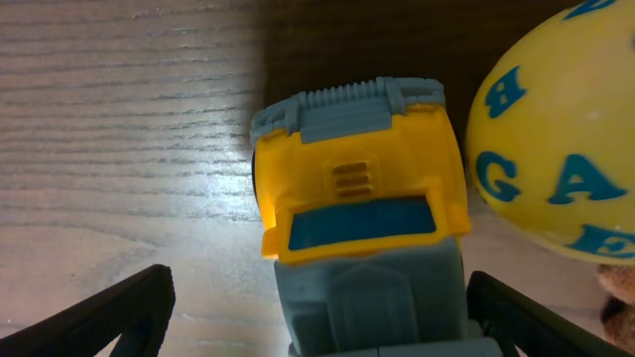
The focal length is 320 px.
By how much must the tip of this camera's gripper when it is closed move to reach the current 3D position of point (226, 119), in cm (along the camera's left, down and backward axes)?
(3.3, -5.6, -2.6)

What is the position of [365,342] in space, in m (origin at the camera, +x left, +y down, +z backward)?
(-0.012, 0.038, -0.074)

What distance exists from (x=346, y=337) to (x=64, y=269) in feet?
0.54

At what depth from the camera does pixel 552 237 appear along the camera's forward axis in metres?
0.08

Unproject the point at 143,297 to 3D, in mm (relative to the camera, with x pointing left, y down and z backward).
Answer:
(42, 29, -79)

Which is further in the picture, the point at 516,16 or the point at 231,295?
the point at 231,295

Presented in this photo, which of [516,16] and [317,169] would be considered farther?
[516,16]

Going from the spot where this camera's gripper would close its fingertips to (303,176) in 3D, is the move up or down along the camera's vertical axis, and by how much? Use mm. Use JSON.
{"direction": "up", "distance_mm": 35}

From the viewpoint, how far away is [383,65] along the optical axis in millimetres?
108

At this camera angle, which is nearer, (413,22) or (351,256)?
(351,256)

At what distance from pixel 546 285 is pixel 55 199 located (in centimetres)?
23.1

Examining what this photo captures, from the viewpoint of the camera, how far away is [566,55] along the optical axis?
66 mm

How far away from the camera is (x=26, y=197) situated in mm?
143

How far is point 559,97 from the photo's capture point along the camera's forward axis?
66 mm

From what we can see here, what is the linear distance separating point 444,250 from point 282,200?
0.04 meters

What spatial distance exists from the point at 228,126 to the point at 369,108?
2.41 inches

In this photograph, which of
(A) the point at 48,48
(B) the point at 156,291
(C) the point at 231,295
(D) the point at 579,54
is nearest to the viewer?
(D) the point at 579,54

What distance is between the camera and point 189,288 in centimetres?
16.6

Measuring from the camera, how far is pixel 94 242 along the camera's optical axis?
0.505ft

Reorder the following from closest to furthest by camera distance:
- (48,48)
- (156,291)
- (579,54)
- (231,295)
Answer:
(579,54), (156,291), (48,48), (231,295)

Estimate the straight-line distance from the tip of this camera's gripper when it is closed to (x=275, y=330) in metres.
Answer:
0.10

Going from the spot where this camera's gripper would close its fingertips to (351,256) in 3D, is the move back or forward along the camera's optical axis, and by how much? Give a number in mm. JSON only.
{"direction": "back", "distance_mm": 23}

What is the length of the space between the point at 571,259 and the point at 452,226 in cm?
11.2

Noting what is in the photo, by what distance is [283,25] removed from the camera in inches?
4.08

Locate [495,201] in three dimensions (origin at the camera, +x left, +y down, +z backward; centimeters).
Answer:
(-4.8, 0.6, -8.4)

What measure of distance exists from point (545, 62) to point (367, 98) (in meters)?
0.04

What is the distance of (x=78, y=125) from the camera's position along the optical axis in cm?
12.4
